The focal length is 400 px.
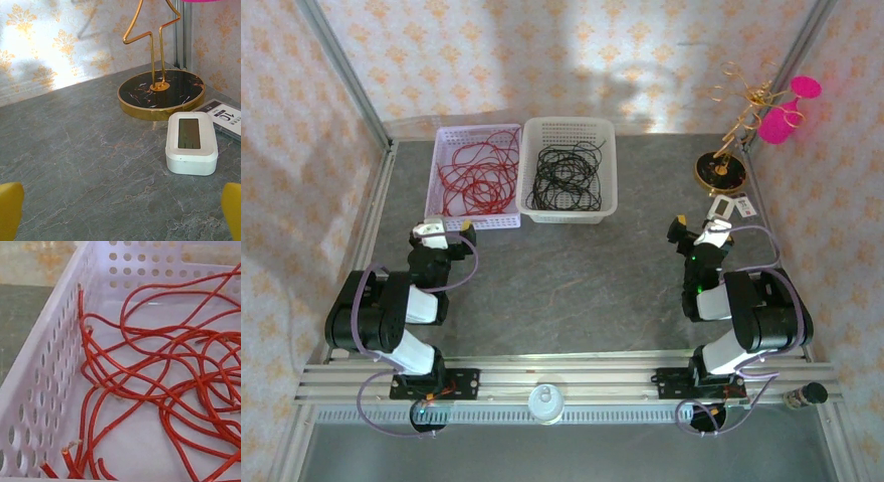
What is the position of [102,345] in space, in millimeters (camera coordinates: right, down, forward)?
(-15, -14, 359)

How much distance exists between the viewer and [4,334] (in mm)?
391

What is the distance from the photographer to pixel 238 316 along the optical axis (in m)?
0.41

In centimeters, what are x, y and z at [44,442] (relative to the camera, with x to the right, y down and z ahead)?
(-3.9, 4.3, 21.4)

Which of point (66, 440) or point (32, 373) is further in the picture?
point (66, 440)

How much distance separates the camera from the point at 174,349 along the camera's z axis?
35.3cm

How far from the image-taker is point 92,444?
0.818ft

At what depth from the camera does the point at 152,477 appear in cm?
23.5

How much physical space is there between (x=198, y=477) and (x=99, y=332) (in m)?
0.19

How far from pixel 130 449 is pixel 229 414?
0.08 meters

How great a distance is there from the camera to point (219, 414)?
27.9 centimetres

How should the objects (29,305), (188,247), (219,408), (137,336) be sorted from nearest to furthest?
(219,408)
(137,336)
(188,247)
(29,305)

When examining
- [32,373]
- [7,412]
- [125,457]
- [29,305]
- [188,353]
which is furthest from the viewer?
[29,305]

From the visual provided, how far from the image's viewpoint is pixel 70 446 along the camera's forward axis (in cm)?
24.8

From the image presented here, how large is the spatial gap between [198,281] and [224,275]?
2.7 centimetres

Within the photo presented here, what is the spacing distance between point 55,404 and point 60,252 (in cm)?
30.3

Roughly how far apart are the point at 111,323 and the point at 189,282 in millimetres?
99

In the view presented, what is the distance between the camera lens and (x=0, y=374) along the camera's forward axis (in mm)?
334

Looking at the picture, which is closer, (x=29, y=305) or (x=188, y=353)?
(x=188, y=353)

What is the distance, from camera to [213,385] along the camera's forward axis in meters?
0.31

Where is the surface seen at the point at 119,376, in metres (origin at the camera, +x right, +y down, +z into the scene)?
(0.000, 0.012, 0.321)

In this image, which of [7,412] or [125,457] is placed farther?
[125,457]

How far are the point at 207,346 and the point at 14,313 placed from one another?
8.33 inches
